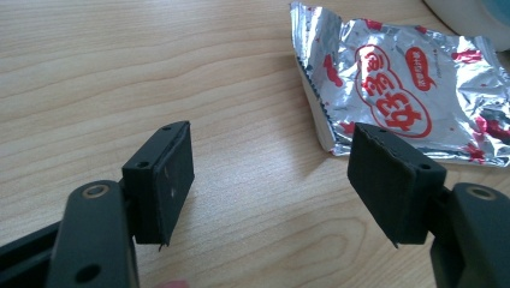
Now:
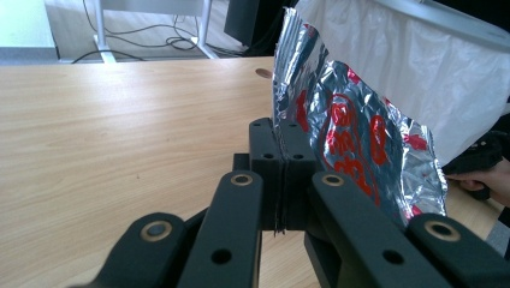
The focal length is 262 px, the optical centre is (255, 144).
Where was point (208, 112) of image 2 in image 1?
out of view
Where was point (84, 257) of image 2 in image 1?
[135, 49]
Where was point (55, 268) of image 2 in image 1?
[94, 54]
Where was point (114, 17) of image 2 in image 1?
out of view
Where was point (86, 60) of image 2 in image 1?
out of view
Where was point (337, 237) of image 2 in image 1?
on the gripper
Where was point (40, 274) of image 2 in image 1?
[72, 56]
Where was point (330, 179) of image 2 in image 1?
on the gripper
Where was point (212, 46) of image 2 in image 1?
out of view
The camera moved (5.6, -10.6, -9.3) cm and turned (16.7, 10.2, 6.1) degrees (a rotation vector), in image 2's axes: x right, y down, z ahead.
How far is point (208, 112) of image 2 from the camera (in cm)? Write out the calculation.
Same point in image 1: out of view, so can't triangulate
Depth ≈ 45.3 cm
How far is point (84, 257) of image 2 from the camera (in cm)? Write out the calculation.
Same point in image 1: (135, 49)
Lens distortion: small
Corrected for the turn = (135, 49) rotated by (-16.7, -10.2, -6.1) degrees = (76, 140)
Parallax in y = 140 − 257 = -117 px
Pixels from centre = 140 − 144 = -4 px
Depth = (focal length × move down − pixels from centre × move ahead) / parallax = (262 × (-10.6) − (-4) × (-9.3)) / (-117) = (-2777.2 − 37.2) / (-117) = -2814.4 / (-117) = 24.1 cm
